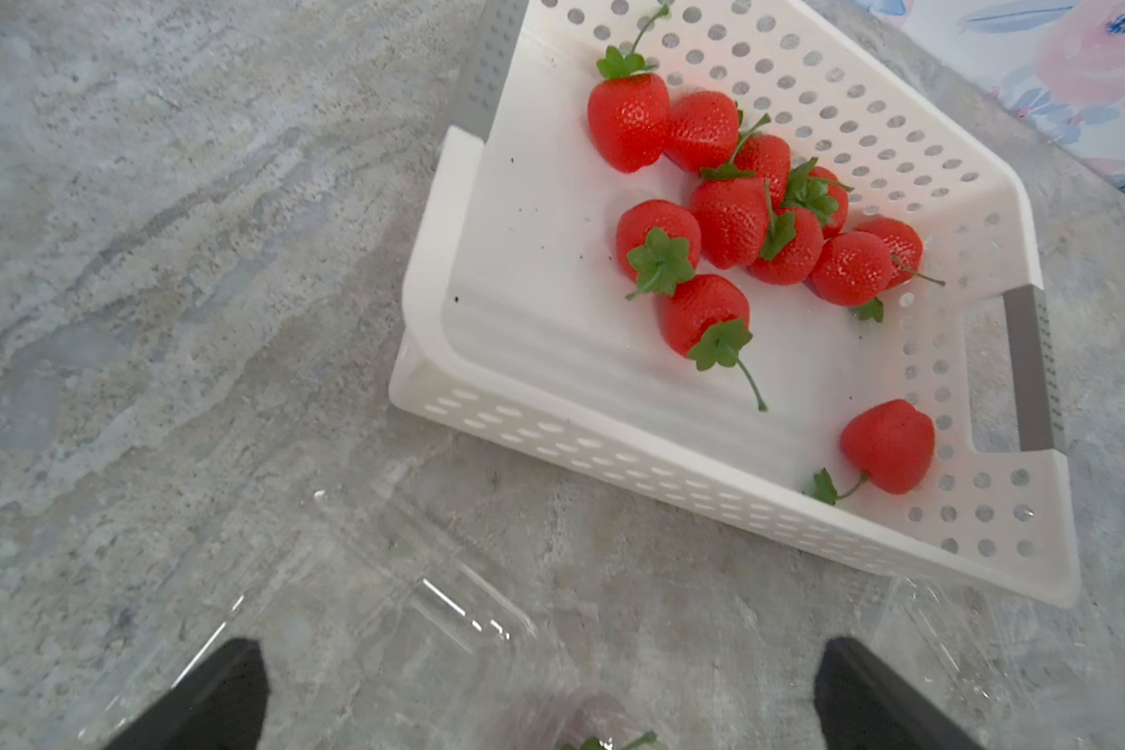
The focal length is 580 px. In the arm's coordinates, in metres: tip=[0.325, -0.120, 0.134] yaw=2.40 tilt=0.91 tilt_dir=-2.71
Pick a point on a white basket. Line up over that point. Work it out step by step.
White basket: at (536, 357)
Going straight down, the gripper lands at: (383, 607)
Error right in the picture ≈ 0.054 m
Error up in the picture ≈ 0.089 m
Picture right, in the arm's axes = (cos(yaw), sin(yaw)) = (cos(2.40), sin(2.40)) = (-0.737, 0.675)
Picture up, in the arm's axes = (-sin(yaw), cos(yaw)) = (-0.675, -0.737)
Move = error right * picture right + error up * picture up = 0.054 * (-0.737, 0.675) + 0.089 * (-0.675, -0.737) = (-0.100, -0.029) m
New position = tip + move = (0.325, -0.120) + (-0.100, -0.029) = (0.225, -0.149) m
Length of the move = sqrt((-0.100)^2 + (-0.029)^2) = 0.104 m
Lined up already (within 0.02 m)? 0.104 >= 0.02, so no
